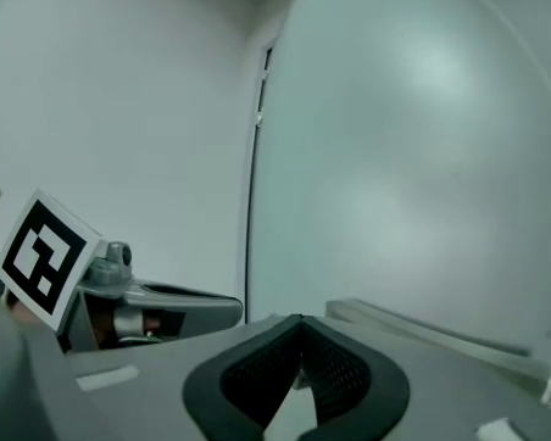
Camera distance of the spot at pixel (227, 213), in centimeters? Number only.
79.1
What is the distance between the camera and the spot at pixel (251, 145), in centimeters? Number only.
83.6
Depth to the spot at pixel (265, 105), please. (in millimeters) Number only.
825
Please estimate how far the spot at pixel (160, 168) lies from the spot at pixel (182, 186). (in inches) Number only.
4.3
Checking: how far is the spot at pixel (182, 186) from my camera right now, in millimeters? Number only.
705
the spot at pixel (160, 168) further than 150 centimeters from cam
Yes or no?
No.
